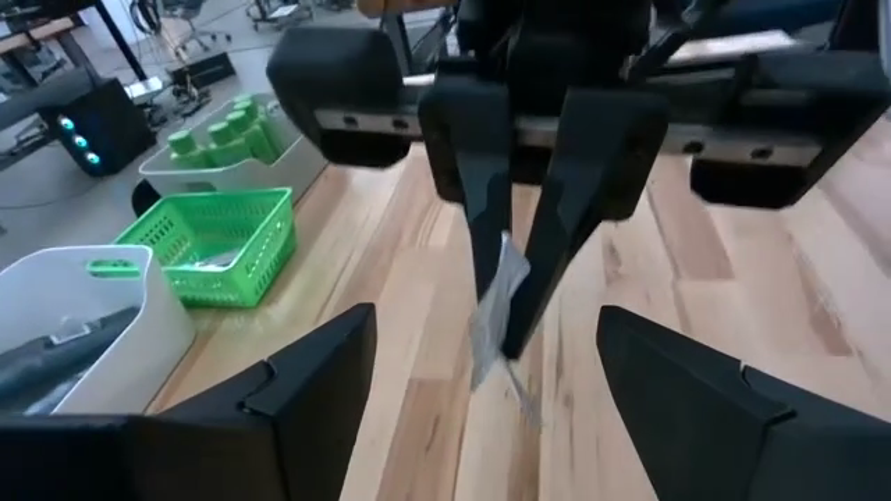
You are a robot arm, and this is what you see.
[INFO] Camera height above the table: 25 cm
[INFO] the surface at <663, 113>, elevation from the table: 19 cm
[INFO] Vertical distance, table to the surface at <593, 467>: 0 cm
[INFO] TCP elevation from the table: 16 cm
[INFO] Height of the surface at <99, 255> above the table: 8 cm
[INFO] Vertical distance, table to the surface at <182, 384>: 0 cm
